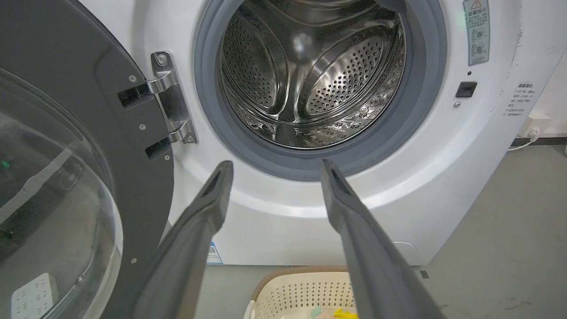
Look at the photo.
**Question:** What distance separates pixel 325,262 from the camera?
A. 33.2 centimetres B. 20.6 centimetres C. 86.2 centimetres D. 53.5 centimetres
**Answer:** D

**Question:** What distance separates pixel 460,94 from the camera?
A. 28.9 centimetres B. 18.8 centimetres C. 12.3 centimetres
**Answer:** A

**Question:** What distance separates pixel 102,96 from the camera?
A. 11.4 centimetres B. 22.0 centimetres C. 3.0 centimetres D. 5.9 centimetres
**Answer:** B

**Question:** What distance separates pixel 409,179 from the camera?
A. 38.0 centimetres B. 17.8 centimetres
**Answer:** A

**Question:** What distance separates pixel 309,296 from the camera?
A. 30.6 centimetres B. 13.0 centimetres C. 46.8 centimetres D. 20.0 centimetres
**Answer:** C

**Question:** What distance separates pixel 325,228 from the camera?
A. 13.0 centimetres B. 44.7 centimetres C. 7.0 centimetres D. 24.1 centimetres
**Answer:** B

